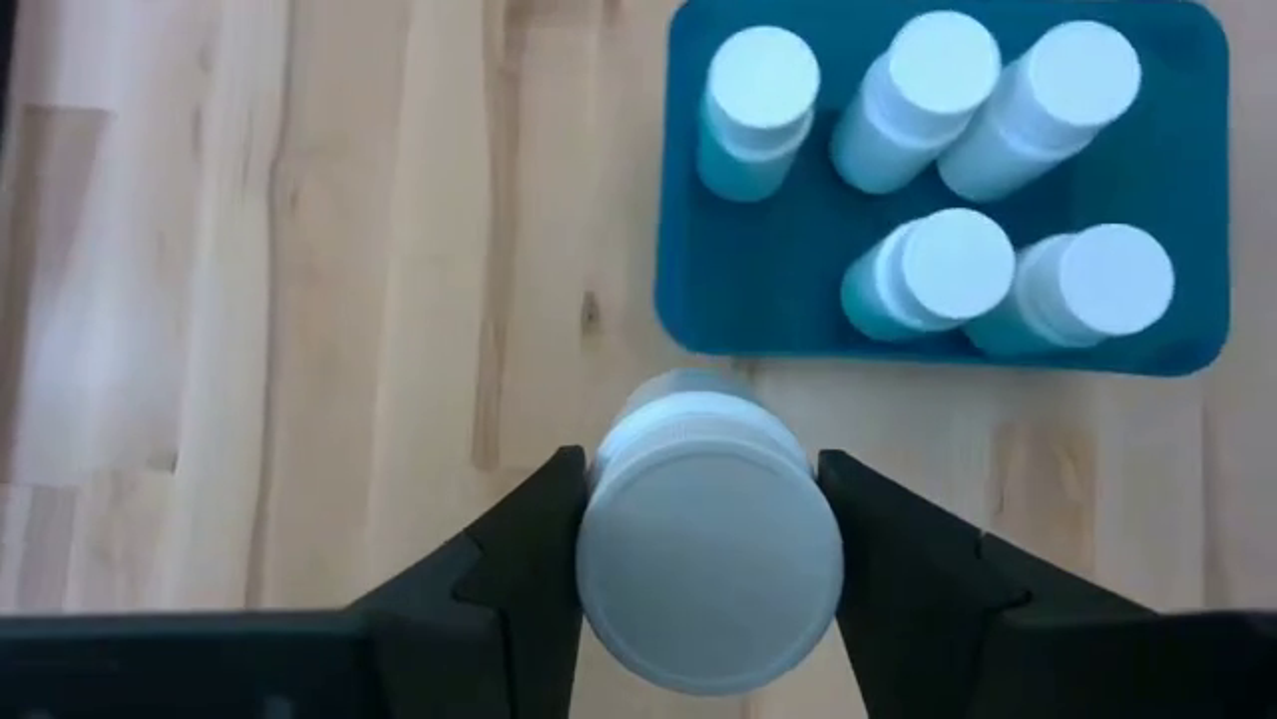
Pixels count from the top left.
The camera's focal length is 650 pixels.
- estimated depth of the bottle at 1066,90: 0.21 meters
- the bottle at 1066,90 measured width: 0.04 meters
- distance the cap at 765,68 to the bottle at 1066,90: 0.10 meters
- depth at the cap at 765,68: 0.21 meters
